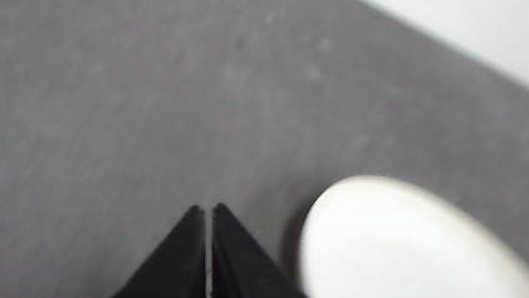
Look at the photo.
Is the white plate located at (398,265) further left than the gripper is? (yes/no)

no

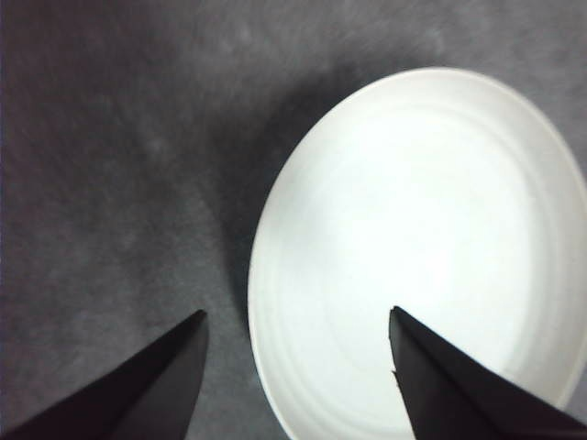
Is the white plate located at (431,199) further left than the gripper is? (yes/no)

no

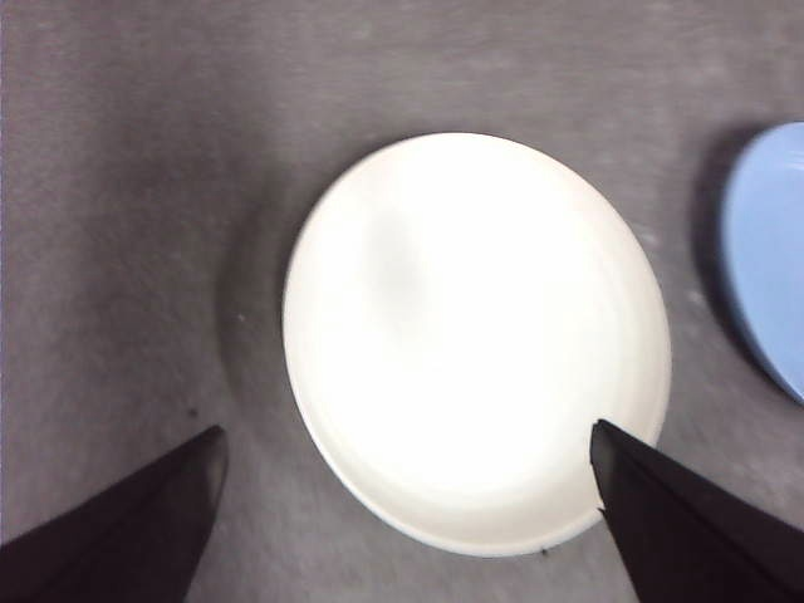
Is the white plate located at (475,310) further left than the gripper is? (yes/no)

no

